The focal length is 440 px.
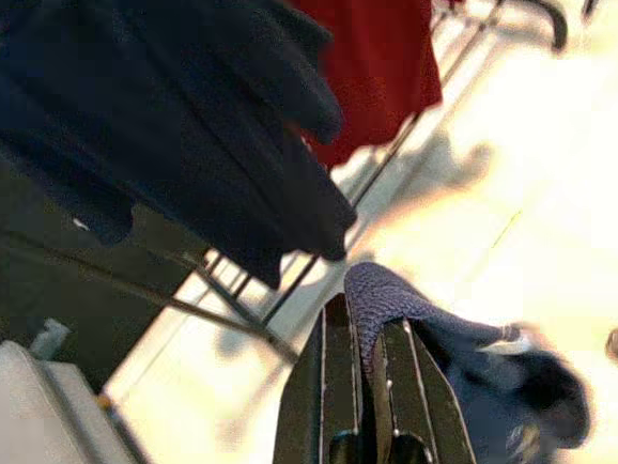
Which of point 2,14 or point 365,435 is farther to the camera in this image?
point 2,14

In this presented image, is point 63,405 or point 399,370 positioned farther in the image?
point 63,405

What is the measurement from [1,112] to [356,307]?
19.24 inches

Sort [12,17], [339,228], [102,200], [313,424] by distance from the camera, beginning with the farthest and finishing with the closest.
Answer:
[339,228]
[102,200]
[12,17]
[313,424]

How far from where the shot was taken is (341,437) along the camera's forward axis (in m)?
0.07

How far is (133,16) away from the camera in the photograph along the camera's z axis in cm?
37.6

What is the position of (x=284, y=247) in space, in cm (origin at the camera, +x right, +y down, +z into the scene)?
(-4.1, 2.5, 73.7)

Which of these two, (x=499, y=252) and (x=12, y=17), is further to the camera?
(x=499, y=252)

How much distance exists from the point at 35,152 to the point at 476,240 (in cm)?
79.2

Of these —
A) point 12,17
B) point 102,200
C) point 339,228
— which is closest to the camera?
point 12,17

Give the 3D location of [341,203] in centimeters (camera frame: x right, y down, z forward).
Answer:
(5.5, -5.0, 75.3)

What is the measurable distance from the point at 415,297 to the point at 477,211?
910mm

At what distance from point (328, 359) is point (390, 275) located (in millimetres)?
32

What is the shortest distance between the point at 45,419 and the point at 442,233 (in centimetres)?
87.8

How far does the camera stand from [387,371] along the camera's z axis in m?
0.08

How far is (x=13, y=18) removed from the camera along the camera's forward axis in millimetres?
377

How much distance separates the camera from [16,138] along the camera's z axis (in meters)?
0.46

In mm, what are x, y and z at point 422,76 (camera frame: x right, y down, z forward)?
(191, -262, 725)

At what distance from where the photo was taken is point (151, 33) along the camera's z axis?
1.266 ft

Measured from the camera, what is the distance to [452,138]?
101.0cm

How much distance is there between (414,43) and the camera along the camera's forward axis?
0.66 metres

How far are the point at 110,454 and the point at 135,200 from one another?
595 mm

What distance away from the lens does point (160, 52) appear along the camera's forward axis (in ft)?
1.31
